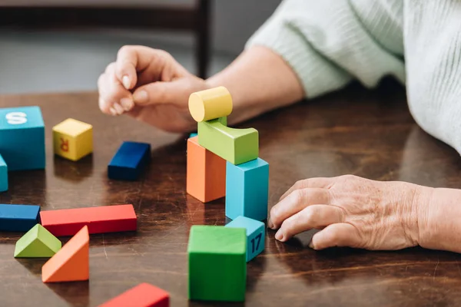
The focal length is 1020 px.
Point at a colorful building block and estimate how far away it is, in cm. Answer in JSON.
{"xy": [90, 219], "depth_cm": 88.0}
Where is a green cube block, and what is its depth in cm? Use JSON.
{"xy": [217, 263], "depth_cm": 77.9}
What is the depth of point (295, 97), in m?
1.193
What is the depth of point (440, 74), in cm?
104.2
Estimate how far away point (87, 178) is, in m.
0.992
